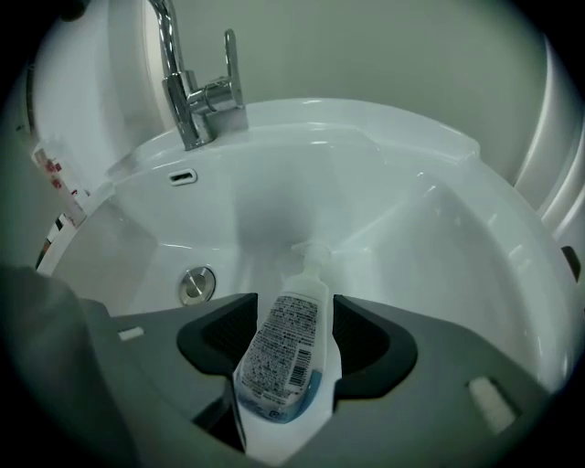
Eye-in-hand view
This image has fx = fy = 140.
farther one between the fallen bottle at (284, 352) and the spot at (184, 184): The spot at (184, 184).
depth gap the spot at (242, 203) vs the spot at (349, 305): 8.9 centimetres.
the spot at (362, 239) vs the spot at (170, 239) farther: The spot at (170, 239).
